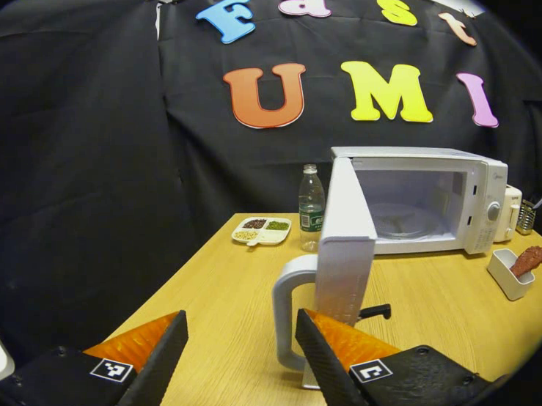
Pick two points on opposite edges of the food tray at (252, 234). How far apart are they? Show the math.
Physical size ~ 15.1 cm
Edge pixels: (233, 231), (289, 231)
Size in the image = 289 - 233 = 56 px
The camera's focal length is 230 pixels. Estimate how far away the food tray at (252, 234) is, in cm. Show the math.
Depth = focal length * physical size / size in the image = 230 * 15.1 / 56 = 62.0 cm
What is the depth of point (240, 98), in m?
0.74
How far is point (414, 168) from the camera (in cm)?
33.7
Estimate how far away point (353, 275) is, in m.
0.12
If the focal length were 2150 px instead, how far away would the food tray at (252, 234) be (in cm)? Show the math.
Depth = focal length * physical size / size in the image = 2150 * 15.1 / 56 = 579.7 cm
